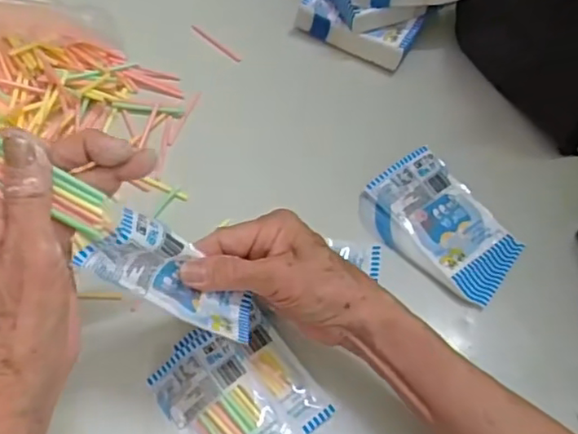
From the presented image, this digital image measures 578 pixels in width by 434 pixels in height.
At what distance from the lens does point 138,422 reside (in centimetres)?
39.8

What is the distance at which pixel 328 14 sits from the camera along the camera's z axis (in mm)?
538

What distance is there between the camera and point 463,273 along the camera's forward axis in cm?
44.4

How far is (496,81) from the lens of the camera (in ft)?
1.724

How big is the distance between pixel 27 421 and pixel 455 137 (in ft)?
1.339

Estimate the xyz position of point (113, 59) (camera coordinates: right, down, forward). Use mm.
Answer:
(-155, -139, 525)

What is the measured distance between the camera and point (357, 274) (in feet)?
1.154

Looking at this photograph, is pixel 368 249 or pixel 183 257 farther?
pixel 368 249

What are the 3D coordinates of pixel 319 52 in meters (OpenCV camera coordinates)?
(0.029, -0.155, 0.562)

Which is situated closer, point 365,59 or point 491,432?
point 491,432

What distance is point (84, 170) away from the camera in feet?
1.046

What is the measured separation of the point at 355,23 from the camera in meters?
0.520

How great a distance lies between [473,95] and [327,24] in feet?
0.479

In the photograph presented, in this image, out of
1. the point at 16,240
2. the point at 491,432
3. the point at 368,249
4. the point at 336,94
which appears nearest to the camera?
the point at 16,240

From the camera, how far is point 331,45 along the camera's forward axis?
1.814ft

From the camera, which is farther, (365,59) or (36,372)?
(365,59)

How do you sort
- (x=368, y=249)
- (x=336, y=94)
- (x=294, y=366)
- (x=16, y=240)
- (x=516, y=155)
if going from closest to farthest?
(x=16, y=240)
(x=294, y=366)
(x=368, y=249)
(x=516, y=155)
(x=336, y=94)

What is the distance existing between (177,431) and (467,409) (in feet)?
0.617

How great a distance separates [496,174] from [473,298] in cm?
13.4

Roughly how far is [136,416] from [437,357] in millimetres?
204

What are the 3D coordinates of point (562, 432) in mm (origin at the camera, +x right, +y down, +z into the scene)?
(150, 118, 326)

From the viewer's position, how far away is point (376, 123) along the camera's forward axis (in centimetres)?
56.1

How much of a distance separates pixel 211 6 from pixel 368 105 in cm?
19.0
